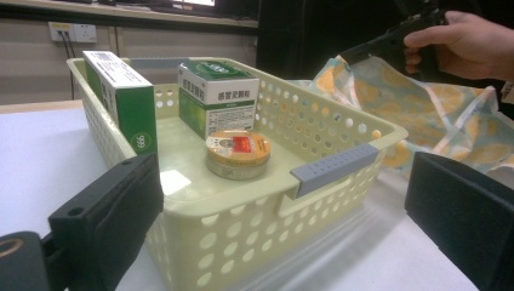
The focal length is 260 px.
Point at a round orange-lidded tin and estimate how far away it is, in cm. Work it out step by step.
Location: (238, 148)
Opposite edges: (207, 154), (269, 154)
Apparent span = 269 - 207 = 62 px
Real span ≈ 6.3 cm
Distance = focal length * real span / apparent span = 260 * 6.3 / 62 = 26.4 cm
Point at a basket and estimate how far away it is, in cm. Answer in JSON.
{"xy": [230, 223], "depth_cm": 13.3}
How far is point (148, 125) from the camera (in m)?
0.21
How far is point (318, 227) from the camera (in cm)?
21.2
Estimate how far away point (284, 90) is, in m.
0.32
